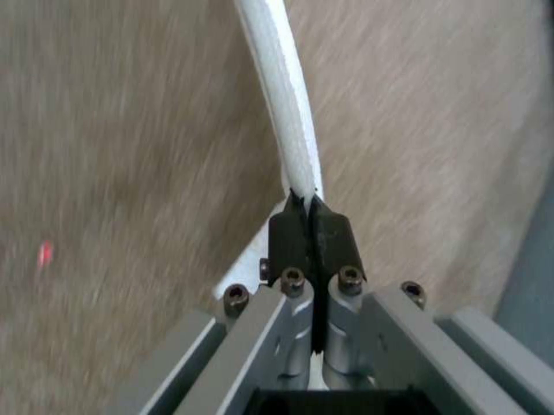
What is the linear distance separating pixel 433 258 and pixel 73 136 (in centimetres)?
31.7

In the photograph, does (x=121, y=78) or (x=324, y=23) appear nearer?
(x=121, y=78)

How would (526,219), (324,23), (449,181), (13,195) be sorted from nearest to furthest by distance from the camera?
(13,195) → (324,23) → (449,181) → (526,219)

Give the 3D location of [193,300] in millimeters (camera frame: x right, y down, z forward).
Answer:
(-51, 42, 171)

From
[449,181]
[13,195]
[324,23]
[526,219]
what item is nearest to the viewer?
[13,195]

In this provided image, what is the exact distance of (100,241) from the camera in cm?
14.8

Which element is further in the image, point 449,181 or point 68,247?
point 449,181

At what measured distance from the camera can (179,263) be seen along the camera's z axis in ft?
0.55

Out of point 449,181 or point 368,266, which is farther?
point 449,181

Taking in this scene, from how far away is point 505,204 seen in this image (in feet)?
1.33

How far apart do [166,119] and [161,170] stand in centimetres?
2.3

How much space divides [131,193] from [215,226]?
0.163ft

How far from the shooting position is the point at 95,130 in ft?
0.47

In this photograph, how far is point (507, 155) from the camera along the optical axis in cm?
40.7

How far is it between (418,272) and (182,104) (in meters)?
0.25

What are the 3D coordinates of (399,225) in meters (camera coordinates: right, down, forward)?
(0.115, 0.012, 0.262)

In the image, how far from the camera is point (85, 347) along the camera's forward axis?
5.74 inches

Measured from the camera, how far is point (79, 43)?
0.14 m

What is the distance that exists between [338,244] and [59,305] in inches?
5.51

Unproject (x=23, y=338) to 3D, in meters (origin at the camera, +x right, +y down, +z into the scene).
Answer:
(-0.123, 0.047, 0.136)

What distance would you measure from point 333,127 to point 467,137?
228 mm

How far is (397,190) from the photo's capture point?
0.853 feet

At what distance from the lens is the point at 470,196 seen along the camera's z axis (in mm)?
343
